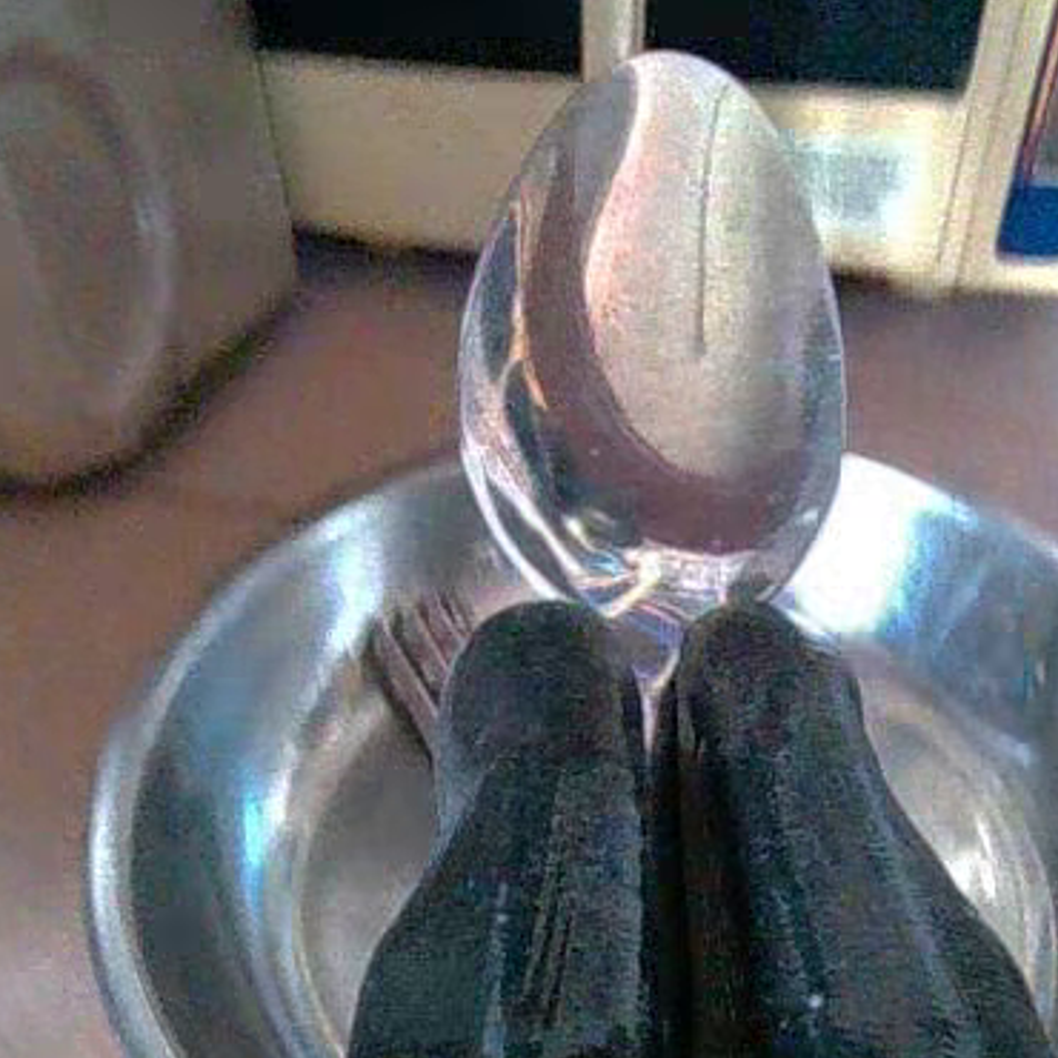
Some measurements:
Input: I'd like to know the width of the steel spoon. I need it in m.
Output: 0.044 m
Input: In this picture, how far from the camera is the steel spoon? I need it in m.
Output: 0.125 m
